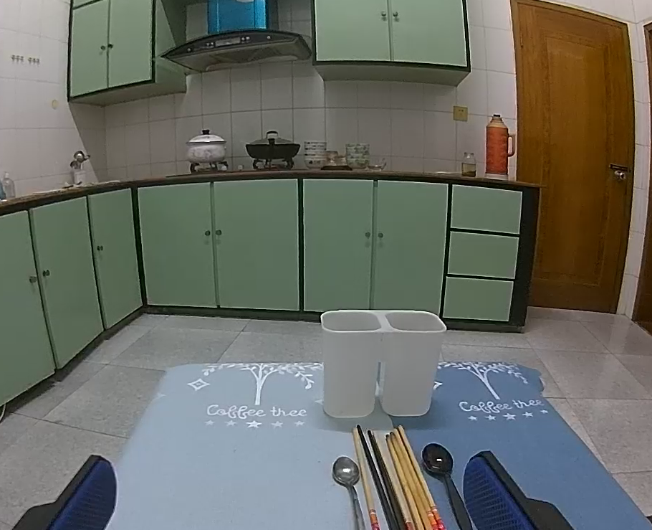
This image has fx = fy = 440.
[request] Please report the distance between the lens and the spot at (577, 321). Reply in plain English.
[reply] About 239 centimetres.
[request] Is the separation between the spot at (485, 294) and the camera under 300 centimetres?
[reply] Yep
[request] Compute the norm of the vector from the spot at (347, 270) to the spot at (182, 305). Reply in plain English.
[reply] Roughly 95 centimetres.
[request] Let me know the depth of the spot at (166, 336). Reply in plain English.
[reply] About 208 centimetres.
